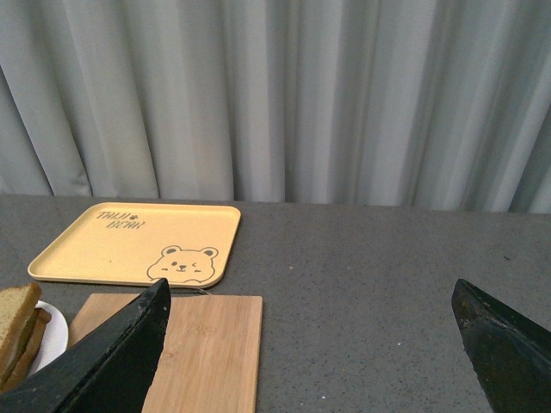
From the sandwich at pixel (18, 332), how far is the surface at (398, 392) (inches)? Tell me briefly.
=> 16 in
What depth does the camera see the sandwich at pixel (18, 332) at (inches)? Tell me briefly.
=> Approximately 14 in.
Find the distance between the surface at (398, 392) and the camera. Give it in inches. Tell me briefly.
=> 14 in or so.
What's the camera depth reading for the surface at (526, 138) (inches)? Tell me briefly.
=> 24 in from the camera.
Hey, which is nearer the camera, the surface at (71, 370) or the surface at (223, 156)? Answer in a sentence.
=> Pretty sure it's the surface at (71, 370).
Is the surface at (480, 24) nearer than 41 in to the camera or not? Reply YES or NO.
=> YES
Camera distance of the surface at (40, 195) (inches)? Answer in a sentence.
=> The camera is 30 in from the surface at (40, 195).
